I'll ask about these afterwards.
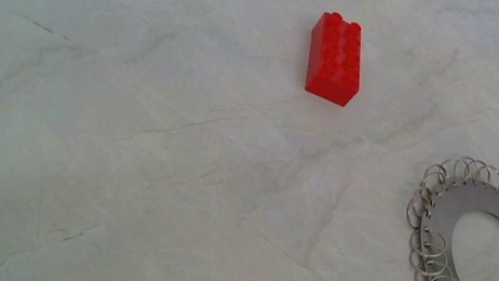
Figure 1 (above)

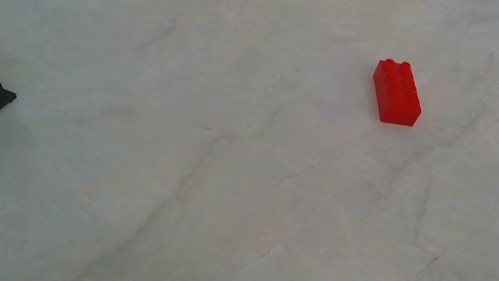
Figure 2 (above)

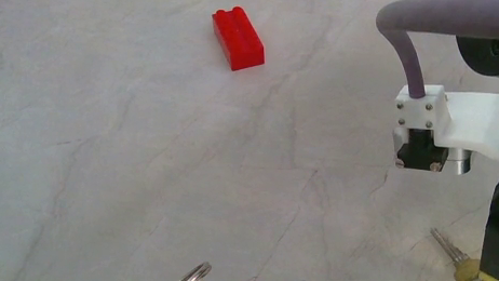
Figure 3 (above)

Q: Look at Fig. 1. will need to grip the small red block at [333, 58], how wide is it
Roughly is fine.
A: 4 centimetres
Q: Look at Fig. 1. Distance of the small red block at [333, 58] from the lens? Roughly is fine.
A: 28 centimetres
